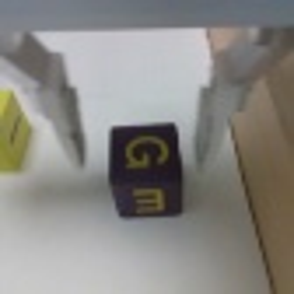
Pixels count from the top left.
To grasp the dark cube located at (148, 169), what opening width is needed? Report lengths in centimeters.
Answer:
3.4 centimeters
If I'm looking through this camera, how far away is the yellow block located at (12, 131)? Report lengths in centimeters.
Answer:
21.6 centimeters
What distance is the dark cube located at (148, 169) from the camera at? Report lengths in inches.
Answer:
7.0 inches
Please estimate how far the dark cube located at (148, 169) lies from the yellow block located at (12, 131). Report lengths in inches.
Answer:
3.6 inches
